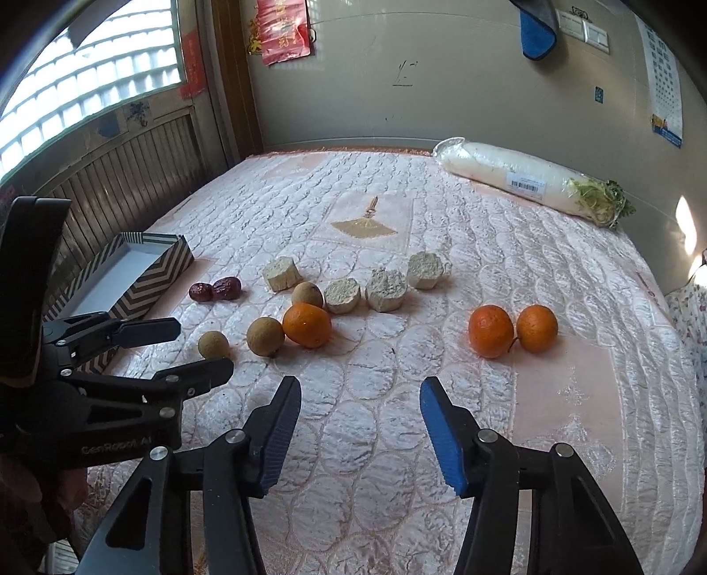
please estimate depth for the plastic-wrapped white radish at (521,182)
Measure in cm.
30
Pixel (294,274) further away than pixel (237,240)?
No.
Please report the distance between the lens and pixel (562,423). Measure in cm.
13
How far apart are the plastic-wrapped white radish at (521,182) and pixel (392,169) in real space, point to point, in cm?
22
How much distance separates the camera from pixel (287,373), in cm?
17
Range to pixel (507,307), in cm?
20
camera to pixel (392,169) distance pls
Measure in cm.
42
